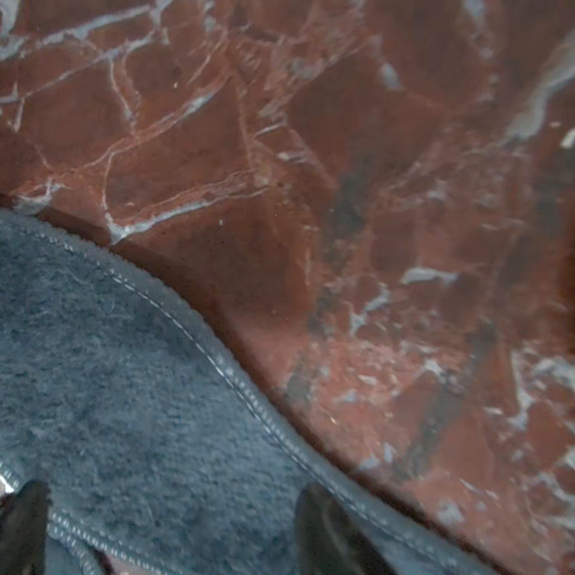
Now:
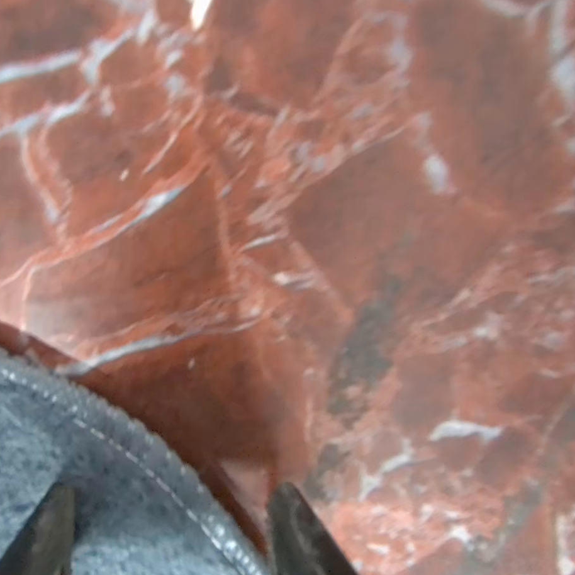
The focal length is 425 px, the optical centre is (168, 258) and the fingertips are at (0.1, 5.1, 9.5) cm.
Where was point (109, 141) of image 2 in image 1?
[166, 62]
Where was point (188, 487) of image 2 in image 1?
[195, 324]
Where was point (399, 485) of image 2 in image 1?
[380, 323]
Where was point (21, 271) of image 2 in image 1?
[105, 155]
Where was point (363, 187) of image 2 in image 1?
[338, 88]
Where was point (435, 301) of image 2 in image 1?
[396, 171]
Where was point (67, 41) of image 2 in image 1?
out of view
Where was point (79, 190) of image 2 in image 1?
[145, 97]
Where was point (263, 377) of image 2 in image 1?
[272, 232]
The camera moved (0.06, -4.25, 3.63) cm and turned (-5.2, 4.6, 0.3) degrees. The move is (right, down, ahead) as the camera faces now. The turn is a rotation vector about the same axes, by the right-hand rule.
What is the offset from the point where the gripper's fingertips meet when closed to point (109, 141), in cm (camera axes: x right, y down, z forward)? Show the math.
Match in image 1: (166, 62)
Lens distortion: small, but non-square pixels can throw off triangulation
Estimated depth ≈ 8.0 cm
Right of the camera ≈ -1.1 cm
Down from the camera ≈ -2.0 cm
Offset = (right, down, depth) - fingertips = (-1.1, -2.0, 8.0) - (0.1, 5.1, 9.5) = (-1.2, -7.1, -1.5) cm
Is that point where the fingertips would close? no
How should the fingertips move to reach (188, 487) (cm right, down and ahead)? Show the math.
Match in image 1: (195, 324)
Lens distortion: small
With the camera's turn undone = (195, 324) rotated by (5.2, -4.6, -0.3) degrees = (161, 285)
Disparity in y = 285 - 487 = -202 px
Pixels from centre = 285 - 258 = 27 px
Depth = (focal length × move down - pixels from centre × move ahead) / disparity = (425 × (-4.25) - 27 × 3.63) / (-202) = (-1806.25 - 98.01) / (-202) = -1904.26 / (-202) = 9.4 cm
Right of the camera ≈ 0.4 cm
Down from the camera ≈ 4.8 cm
Offset = (right, down, depth) - fingertips = (0.4, 4.8, 9.4) - (0.1, 5.1, 9.5) = (0.3, -0.3, -0.1) cm
Is that point where the fingertips would close? yes
